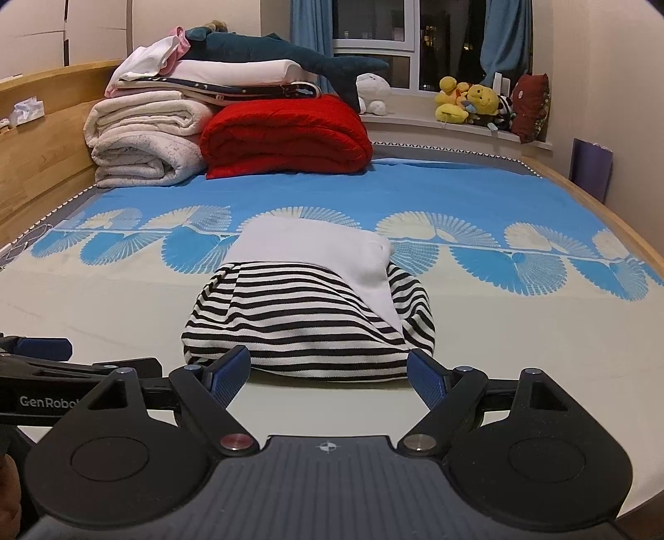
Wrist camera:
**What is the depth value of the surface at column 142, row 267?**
Around 21.8 inches.

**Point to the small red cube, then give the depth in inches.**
I can't find the small red cube in this picture.

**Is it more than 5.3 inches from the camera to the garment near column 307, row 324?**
yes

